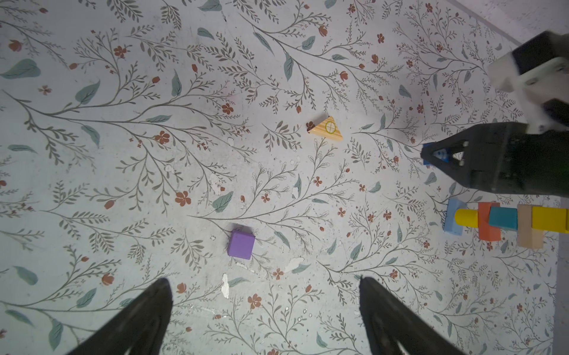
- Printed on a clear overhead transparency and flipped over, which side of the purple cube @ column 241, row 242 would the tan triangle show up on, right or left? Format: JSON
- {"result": "left"}
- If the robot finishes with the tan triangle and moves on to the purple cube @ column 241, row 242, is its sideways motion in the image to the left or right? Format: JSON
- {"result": "left"}
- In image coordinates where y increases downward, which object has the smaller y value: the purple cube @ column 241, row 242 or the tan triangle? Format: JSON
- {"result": "the tan triangle"}
